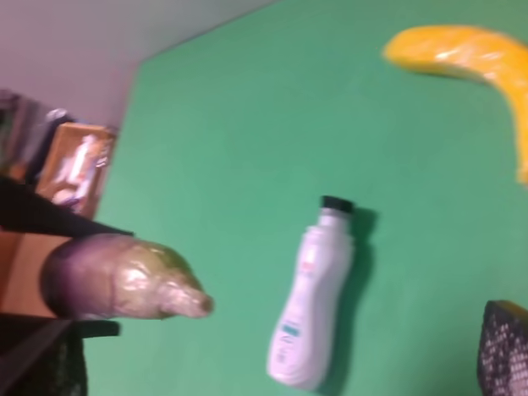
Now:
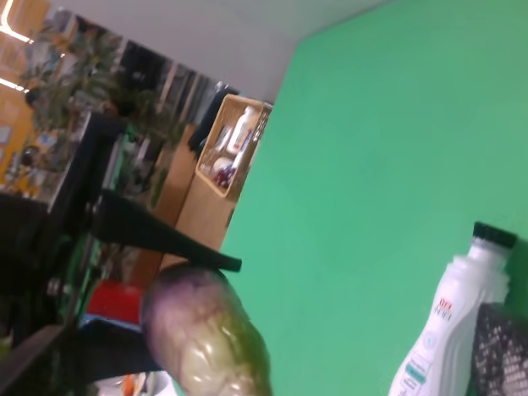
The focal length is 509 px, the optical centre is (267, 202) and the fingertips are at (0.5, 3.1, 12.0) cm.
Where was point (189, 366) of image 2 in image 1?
[124, 281]
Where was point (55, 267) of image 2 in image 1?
out of view
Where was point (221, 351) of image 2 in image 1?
[153, 262]
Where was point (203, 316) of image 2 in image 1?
[126, 247]
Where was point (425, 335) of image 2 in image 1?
[295, 295]
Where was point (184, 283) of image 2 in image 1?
[93, 239]
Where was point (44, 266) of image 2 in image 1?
out of view
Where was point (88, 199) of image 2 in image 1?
out of view
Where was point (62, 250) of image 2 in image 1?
out of view
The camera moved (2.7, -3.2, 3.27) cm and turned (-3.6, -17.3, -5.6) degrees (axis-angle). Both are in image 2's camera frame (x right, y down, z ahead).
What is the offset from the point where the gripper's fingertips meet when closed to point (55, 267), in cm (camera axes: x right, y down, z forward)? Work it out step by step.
Match in image 1: out of view, so can't triangulate
Depth ≈ 23.1 cm
Right of the camera = (x − centre x) × depth / focal length = (55 − 267) × 23.1 / 509 = -9.6 cm
Down from the camera = (y − centre y) × depth / focal length = (267 − 202) × 23.1 / 509 = 2.9 cm
Offset = (right, down, depth) − fingertips = (-9.6, 2.9, 23.1) − (0.5, 3.1, 12.0) = (-10.1, -0.2, 11.1) cm
Would closing now pinch that exact spot? no
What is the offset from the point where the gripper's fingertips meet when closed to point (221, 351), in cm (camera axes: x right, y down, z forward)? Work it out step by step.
Match in image 1: (153, 262)
Lens distortion: small
With the camera's turn undone = (153, 262) rotated by (3.6, 17.3, 5.6) degrees = (305, 225)
Disparity in y = 225 − 351 = -126 px
Pixels from centre = 225 − 202 = 23 px
Depth = (focal length × move down − pixels from centre × move ahead) / disparity = (509 × (-3.2) − 23 × 3.27) / (-126) = (-1628.8 − 75.21) / (-126) = -1704.01 / (-126) = 13.5 cm
Right of the camera = (x − centre x) × depth / focal length = (221 − 267) × 13.5 / 509 = -1.2 cm
Down from the camera = (y − centre y) × depth / focal length = (351 − 202) × 13.5 / 509 = 4.0 cm
Offset = (right, down, depth) − fingertips = (-1.2, 4.0, 13.5) − (0.5, 3.1, 12.0) = (-1.7, 0.9, 1.5) cm
Would closing now pinch that exact spot? maybe
